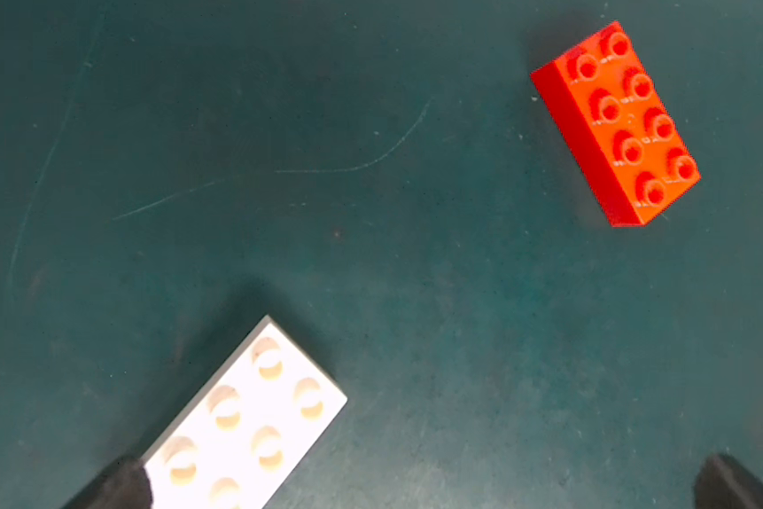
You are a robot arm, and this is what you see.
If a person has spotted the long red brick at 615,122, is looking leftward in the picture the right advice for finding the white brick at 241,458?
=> yes
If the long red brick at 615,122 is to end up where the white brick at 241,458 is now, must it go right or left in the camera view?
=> left
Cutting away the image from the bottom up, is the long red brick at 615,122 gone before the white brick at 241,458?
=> no
